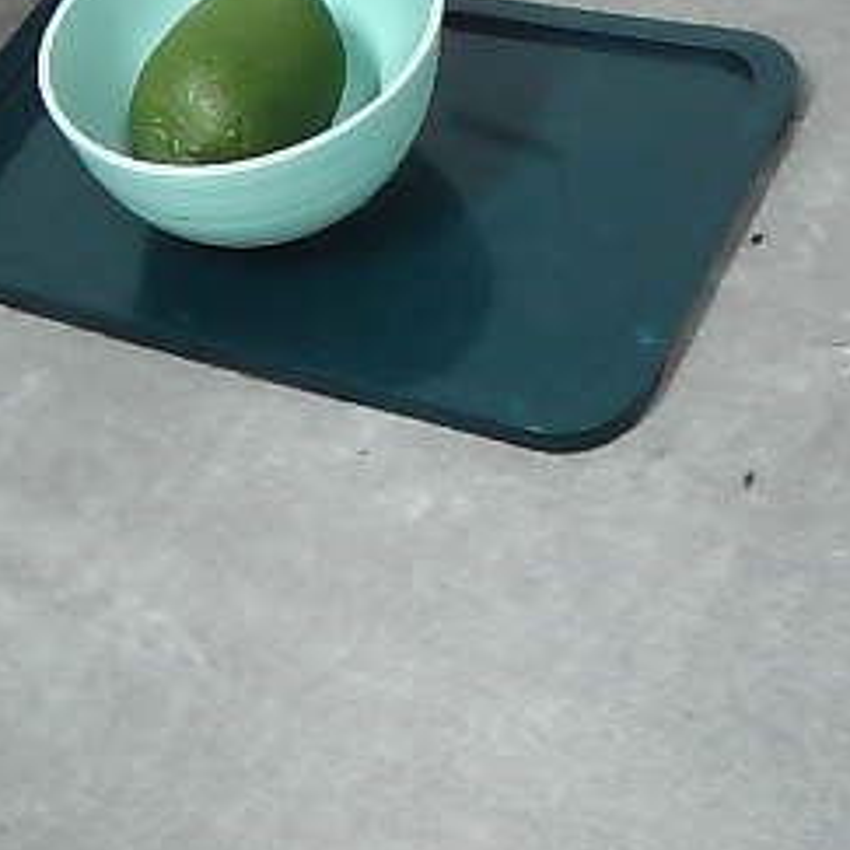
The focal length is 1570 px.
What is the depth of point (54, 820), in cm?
39.8
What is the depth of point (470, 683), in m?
0.395
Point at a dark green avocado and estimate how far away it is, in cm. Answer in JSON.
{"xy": [239, 71], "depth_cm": 44.6}
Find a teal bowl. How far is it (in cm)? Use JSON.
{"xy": [239, 183], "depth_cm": 42.8}
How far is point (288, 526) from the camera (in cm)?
43.3
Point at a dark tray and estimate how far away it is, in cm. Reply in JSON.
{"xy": [561, 236], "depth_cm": 46.4}
